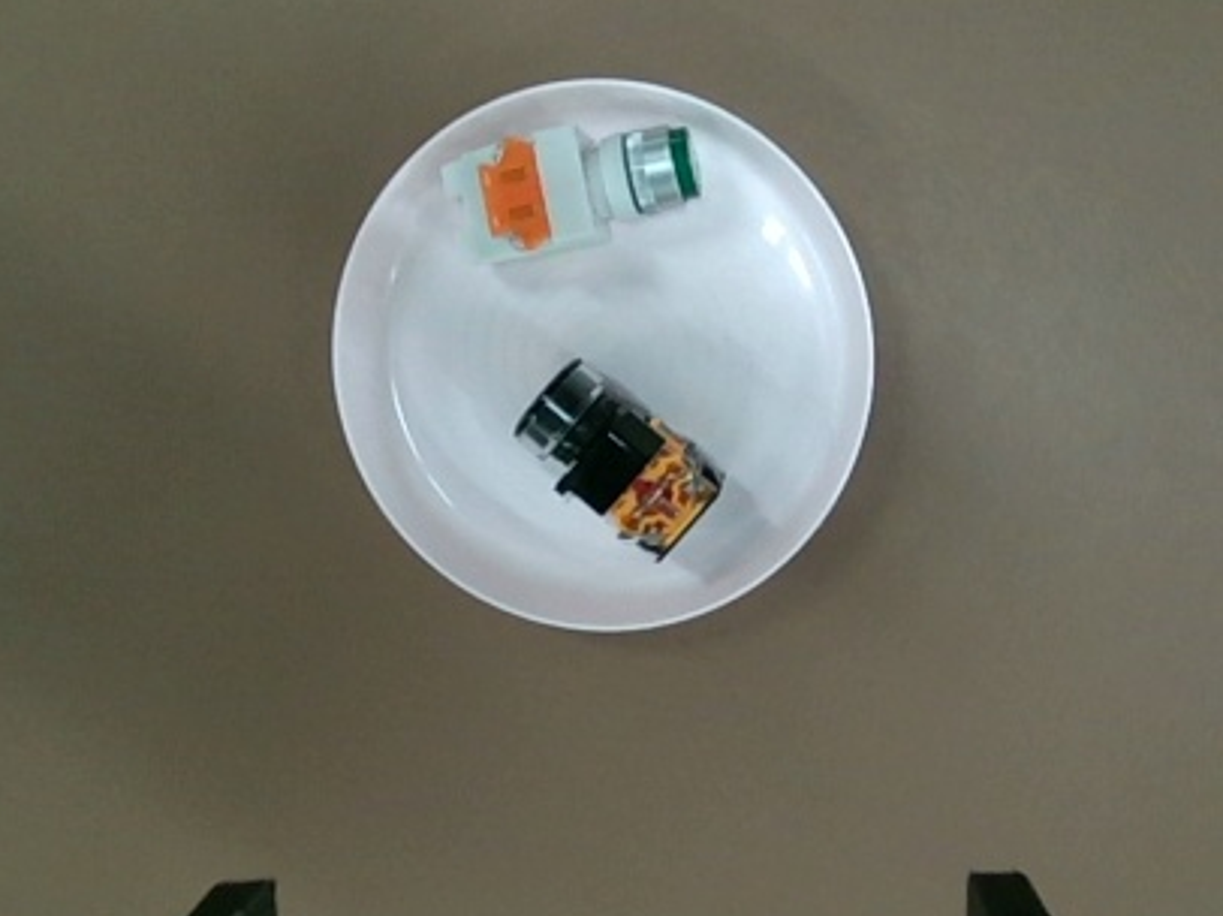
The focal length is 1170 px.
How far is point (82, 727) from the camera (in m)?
0.453
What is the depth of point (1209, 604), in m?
0.395
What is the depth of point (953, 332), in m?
0.393
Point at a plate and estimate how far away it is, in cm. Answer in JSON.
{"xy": [724, 302], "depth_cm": 39.6}
